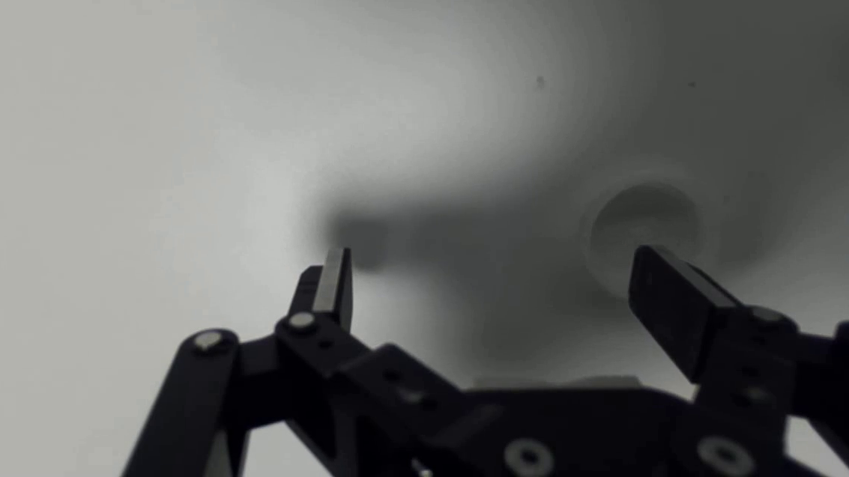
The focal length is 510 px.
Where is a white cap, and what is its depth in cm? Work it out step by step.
Location: (647, 218)
Endpoints: (583, 249), (711, 201)
Size in the image = √((711 − 583)² + (249 − 201)²) = 137 px
Physical size ≈ 4.2 cm
Depth = focal length × physical size / size in the image = 510 × 4.2 / 137 = 15.6 cm
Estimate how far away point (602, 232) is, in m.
0.167
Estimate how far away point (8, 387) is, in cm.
19.8
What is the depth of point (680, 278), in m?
0.133
